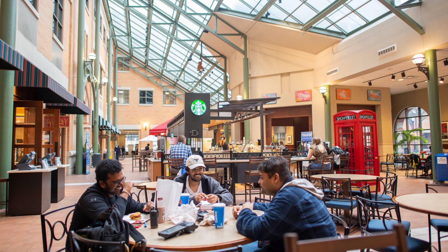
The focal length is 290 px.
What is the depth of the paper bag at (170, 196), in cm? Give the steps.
Edge pixels: (173, 180), (165, 218)
Actual size ≈ 30.0 cm
Size in pixels = √((173 − 165)² + (218 − 180)²) = 39 px
Depth = focal length × actual size ÷ size in pixels = 290 × 30.0 ÷ 39 = 223.1 cm
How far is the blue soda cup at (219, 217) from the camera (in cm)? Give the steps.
Edge pixels: (219, 202), (217, 228)
Actual size ≈ 18.2 cm
Size in pixels = √((219 − 217)² + (228 − 202)²) = 26 px
Depth = focal length × actual size ÷ size in pixels = 290 × 18.2 ÷ 26 = 203.0 cm
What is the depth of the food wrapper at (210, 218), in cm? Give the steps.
Edge pixels: (199, 222), (227, 221)
Actual size ≈ 20.9 cm
Size in pixels = √((227 − 199)² + (222 − 221)²) = 28 px
Depth = focal length × actual size ÷ size in pixels = 290 × 20.9 ÷ 28 = 216.5 cm
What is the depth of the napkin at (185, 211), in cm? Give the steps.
Edge pixels: (168, 216), (197, 216)
Actual size ≈ 22.3 cm
Size in pixels = 197 − 168 = 29 px
Depth = focal length × actual size ÷ size in pixels = 290 × 22.3 ÷ 29 = 223.0 cm
